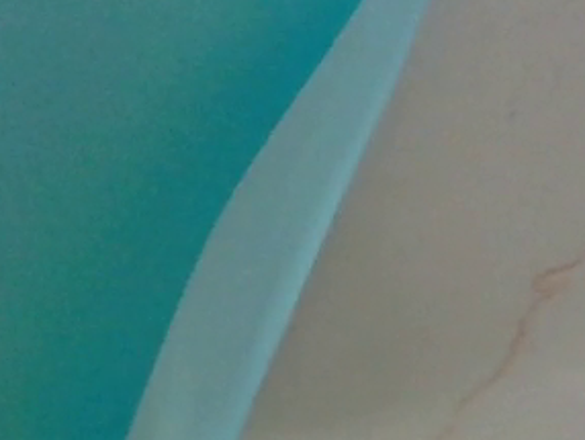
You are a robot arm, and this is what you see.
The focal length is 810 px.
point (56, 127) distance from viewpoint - 4.0 inches
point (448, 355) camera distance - 4.6 inches
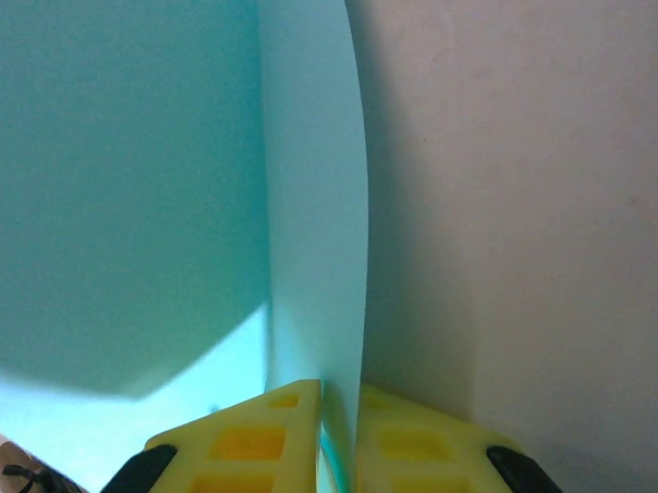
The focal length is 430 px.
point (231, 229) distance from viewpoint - 4.0 inches
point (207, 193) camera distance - 3.9 inches
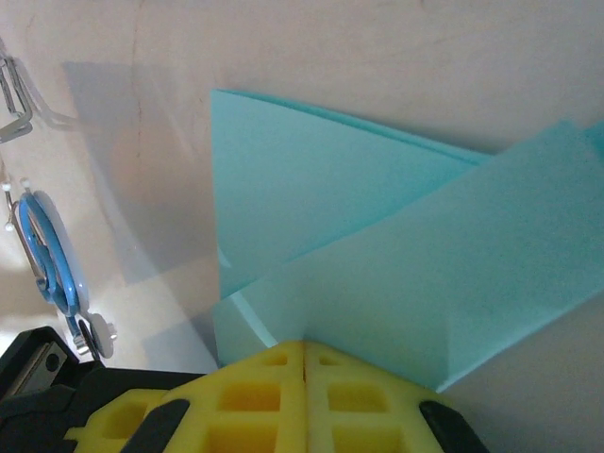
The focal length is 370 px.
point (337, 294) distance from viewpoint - 3.1 inches
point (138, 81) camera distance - 4.9 inches
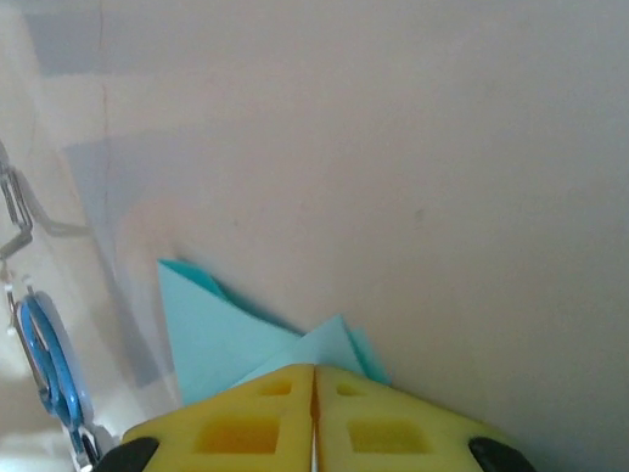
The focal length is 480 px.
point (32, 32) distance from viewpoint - 8.0 inches
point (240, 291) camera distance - 4.7 inches
